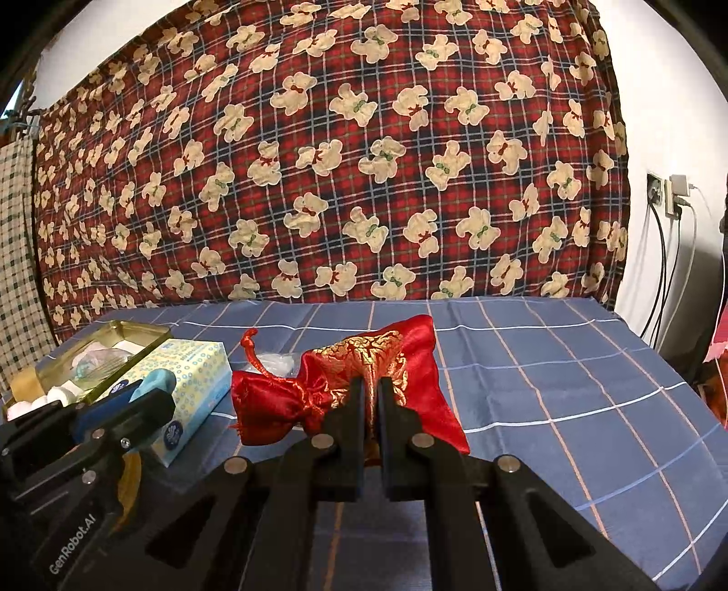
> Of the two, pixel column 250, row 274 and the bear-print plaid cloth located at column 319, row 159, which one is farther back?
That's pixel column 250, row 274.
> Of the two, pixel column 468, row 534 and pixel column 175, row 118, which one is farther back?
That's pixel column 175, row 118.
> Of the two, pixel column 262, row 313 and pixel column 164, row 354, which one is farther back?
That's pixel column 262, row 313.
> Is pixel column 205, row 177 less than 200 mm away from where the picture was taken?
no
